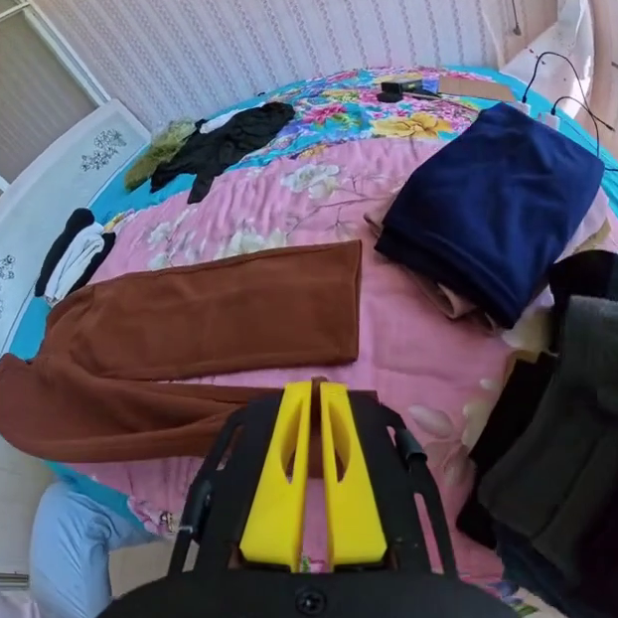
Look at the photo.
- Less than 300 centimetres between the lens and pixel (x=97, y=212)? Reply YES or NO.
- YES.
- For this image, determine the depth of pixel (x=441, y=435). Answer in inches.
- 9.4 inches.
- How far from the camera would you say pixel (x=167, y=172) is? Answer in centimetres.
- 92.2 centimetres.
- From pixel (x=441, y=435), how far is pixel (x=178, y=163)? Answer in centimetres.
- 113.8 centimetres.
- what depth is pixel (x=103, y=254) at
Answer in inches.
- 30.2 inches.
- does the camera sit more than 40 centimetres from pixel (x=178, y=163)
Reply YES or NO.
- YES.
